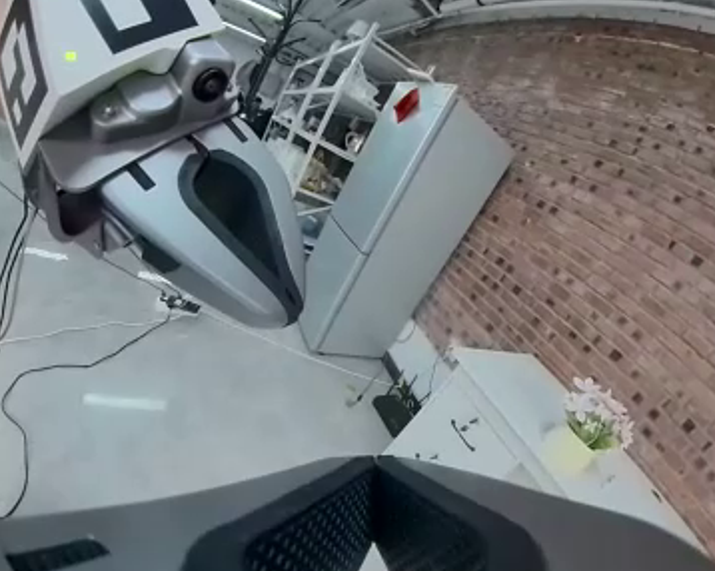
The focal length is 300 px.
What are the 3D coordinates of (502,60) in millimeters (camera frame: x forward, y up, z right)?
(1707, 1575, 964)

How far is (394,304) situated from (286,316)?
1630 mm

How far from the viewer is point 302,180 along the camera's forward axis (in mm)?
2495

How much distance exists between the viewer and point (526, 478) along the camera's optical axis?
65.0 cm

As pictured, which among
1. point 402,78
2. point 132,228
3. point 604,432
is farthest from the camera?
point 402,78

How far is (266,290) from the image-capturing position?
0.140 metres

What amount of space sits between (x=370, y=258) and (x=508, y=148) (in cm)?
93.5

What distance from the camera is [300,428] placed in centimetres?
124.9

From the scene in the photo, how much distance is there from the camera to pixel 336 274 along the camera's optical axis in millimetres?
1617

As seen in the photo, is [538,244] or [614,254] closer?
[614,254]

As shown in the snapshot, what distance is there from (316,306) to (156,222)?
1.648m

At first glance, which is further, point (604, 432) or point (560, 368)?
point (560, 368)

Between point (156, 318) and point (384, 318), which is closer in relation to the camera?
point (156, 318)

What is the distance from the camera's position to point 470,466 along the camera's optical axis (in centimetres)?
76.0

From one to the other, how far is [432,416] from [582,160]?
1.367 meters

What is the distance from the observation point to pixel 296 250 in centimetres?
16.3

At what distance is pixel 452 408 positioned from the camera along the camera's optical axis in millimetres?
867

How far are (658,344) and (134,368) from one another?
6.810 feet

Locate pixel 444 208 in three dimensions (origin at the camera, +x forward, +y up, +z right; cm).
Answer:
(149.1, 39.9, 44.0)

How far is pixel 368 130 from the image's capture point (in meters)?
2.872

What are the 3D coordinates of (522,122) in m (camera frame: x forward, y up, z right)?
(1.518, 0.970, 0.941)

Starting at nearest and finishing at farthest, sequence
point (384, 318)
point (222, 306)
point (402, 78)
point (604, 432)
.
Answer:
point (222, 306) → point (604, 432) → point (384, 318) → point (402, 78)

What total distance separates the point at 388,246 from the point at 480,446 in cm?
101.3
